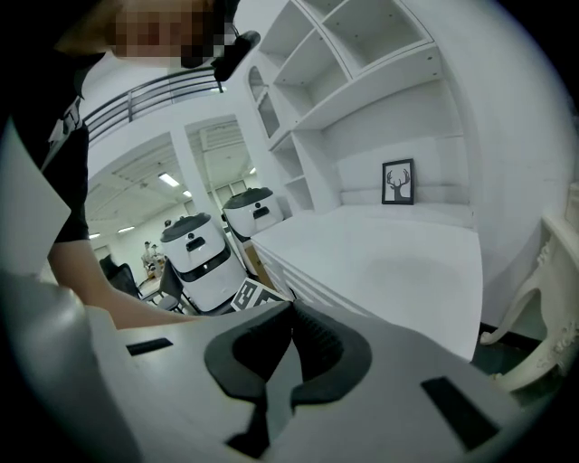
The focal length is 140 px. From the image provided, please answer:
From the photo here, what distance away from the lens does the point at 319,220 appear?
0.760 meters

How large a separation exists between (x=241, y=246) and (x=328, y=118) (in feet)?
4.287

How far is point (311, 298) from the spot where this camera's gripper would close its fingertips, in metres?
0.362

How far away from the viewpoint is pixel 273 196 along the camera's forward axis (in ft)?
4.645

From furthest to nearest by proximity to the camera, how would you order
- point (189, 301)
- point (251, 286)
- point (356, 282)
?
point (189, 301), point (356, 282), point (251, 286)

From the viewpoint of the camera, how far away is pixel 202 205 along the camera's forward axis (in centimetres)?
166.7

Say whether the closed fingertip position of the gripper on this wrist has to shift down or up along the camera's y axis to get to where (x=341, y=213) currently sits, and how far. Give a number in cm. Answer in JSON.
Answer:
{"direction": "up", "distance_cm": 16.0}

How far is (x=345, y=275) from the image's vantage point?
0.315 meters

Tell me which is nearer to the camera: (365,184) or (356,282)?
(356,282)

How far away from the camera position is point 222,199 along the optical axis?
138.29 inches

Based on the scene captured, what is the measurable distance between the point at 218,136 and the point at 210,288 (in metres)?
2.930

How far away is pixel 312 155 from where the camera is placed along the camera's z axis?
2.411ft

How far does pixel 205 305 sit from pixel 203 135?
9.118 feet

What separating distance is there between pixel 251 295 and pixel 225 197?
154.86 inches

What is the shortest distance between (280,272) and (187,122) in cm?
241.9

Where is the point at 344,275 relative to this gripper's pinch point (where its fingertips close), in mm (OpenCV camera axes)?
(132, 50, 210)

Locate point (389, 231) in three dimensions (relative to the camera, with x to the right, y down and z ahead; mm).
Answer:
(328, -7, 414)

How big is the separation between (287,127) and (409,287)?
0.855 meters

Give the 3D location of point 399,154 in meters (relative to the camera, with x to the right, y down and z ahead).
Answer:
(0.497, -0.369, 0.496)

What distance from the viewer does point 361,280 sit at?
0.281 metres

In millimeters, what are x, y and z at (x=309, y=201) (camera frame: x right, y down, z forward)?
(136, -257, 1090)

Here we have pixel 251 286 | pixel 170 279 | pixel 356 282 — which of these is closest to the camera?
pixel 251 286

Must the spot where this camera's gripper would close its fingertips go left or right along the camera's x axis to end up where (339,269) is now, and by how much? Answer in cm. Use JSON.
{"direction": "right", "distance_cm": 12.9}

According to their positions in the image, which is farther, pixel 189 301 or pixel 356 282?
pixel 189 301

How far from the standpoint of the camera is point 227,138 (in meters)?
2.590

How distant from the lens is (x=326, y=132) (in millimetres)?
756
